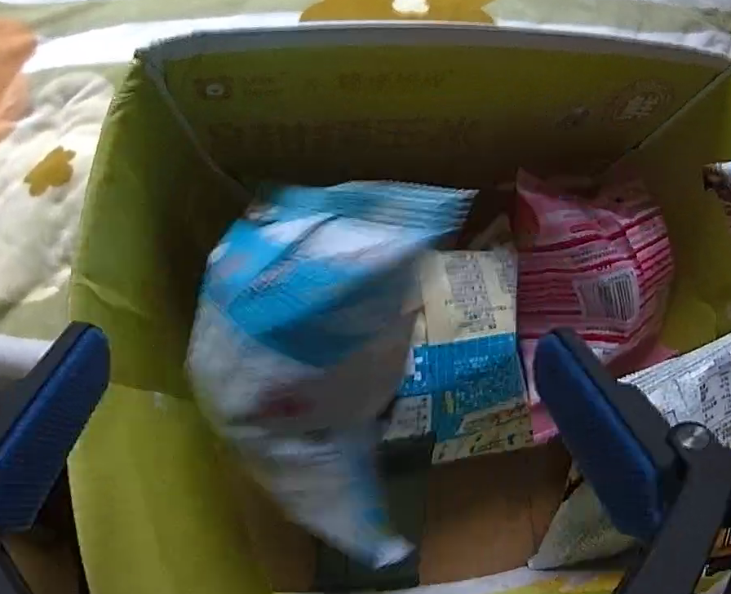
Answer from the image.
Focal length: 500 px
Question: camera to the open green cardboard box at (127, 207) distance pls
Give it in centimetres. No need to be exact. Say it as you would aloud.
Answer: Sixteen centimetres.

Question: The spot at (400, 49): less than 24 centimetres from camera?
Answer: Yes.

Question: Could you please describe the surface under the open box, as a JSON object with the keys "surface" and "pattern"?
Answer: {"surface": "fabric", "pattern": "floral"}

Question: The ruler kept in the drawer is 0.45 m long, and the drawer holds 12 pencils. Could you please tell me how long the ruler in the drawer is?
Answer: The ruler in the drawer is 0.45 m long.

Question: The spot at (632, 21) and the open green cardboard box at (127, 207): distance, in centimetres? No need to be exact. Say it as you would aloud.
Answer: Seventy-seven centimetres.

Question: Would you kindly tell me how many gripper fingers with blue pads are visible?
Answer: Two gripper fingers

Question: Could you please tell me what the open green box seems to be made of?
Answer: The open green box seems to be made of cardboard.

